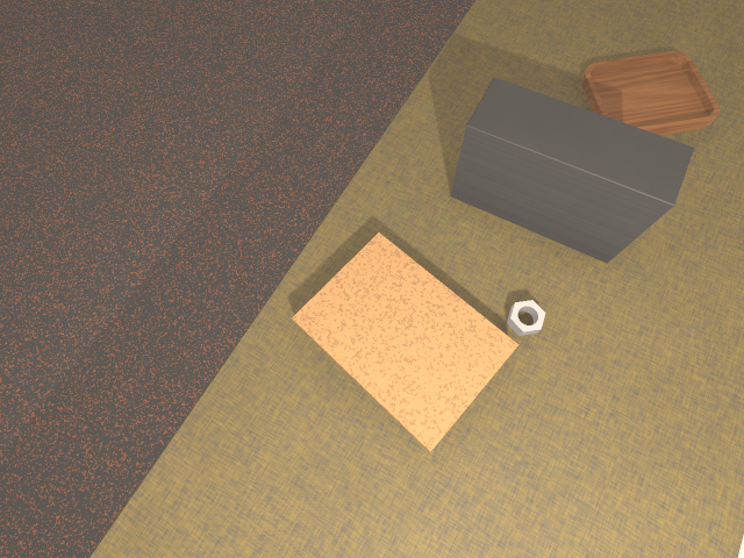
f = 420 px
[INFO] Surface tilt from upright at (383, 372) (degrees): 90
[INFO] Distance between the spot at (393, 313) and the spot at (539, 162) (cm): 20.0
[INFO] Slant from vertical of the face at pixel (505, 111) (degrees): 90
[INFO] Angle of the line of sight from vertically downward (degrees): 22
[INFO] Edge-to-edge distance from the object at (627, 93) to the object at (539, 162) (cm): 10.0
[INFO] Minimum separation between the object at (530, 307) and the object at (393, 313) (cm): 1.9
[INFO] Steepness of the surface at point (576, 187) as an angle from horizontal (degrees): 90
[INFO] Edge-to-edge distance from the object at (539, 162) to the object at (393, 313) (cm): 10.4
